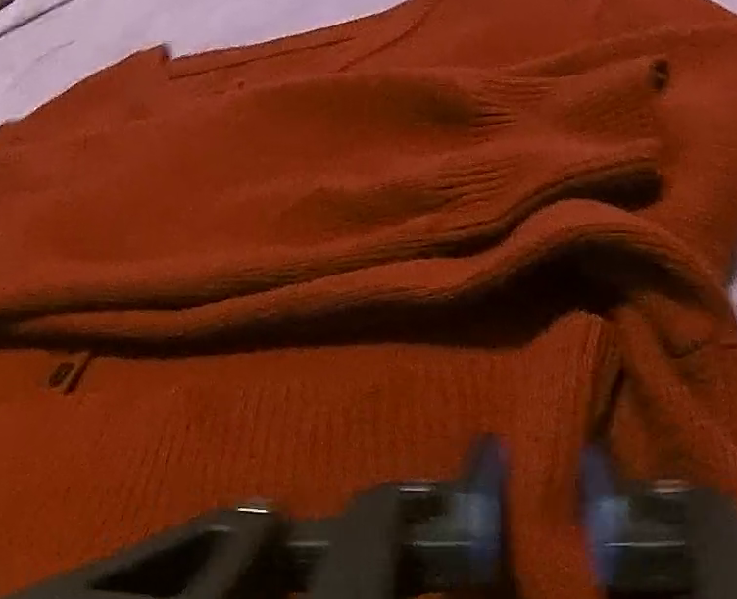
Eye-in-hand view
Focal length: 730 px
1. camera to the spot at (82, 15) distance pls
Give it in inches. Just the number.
24.3
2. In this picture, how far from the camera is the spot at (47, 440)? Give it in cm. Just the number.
19.8
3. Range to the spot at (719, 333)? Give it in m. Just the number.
0.152
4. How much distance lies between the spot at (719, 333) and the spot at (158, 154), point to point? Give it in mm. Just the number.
244
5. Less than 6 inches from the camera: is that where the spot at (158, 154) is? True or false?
false
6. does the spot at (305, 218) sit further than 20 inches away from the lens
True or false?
false
